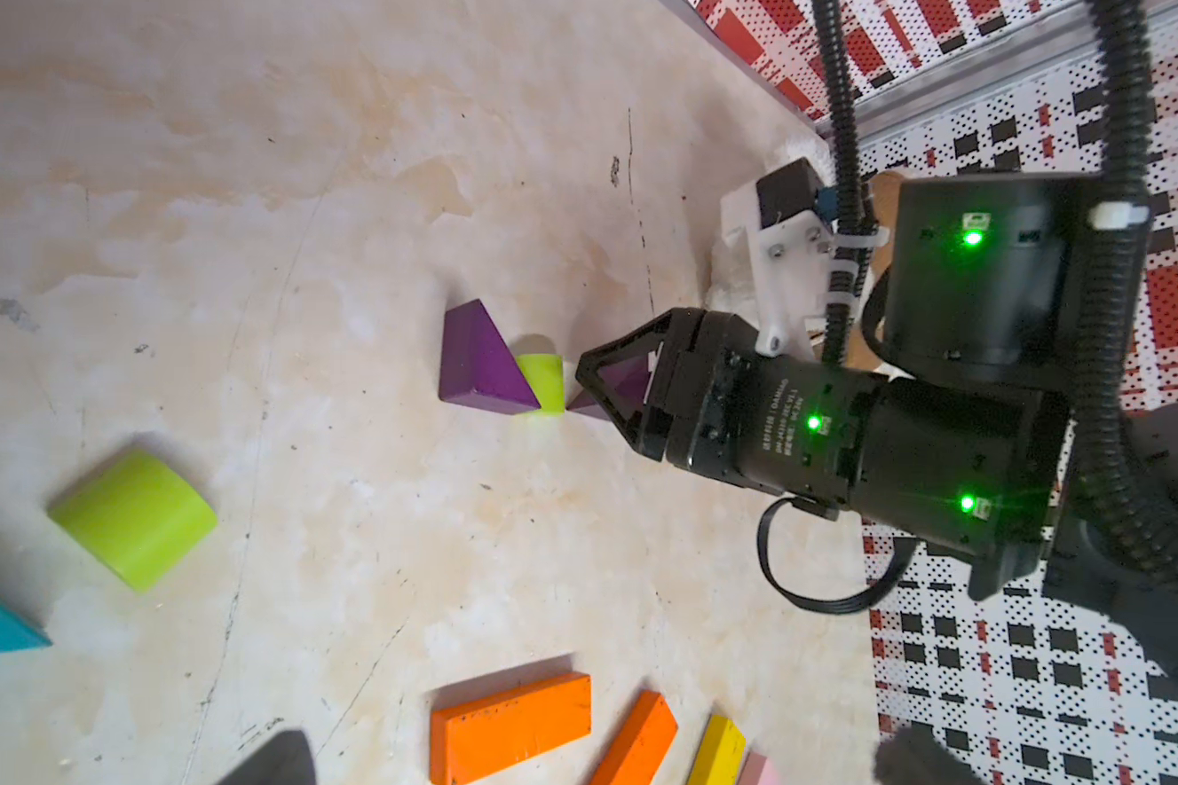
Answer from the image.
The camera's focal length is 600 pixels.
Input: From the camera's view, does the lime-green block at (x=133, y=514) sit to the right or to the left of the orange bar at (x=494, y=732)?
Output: left
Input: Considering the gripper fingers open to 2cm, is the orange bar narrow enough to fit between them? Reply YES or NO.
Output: NO
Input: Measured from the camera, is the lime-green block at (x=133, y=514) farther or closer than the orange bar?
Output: closer
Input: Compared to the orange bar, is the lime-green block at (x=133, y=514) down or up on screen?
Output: up
